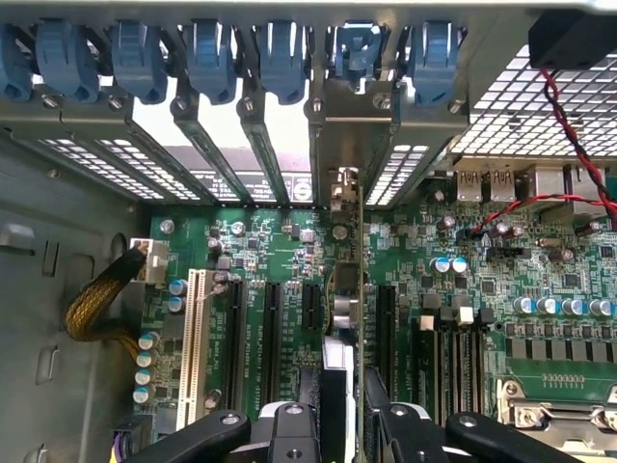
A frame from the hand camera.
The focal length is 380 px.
distance to the surface at 452,296 minus distance to the surface at 242,63 ... 10 centimetres
distance to the surface at 551,276 minus distance to the surface at 65,95 ... 10 centimetres
distance to the surface at 367,282 minus distance to the surface at 396,98 ... 10 centimetres
depth of the surface at 226,269 ... 22 centimetres
straight-line distance the surface at 226,269 to the surface at 242,63 ... 13 centimetres
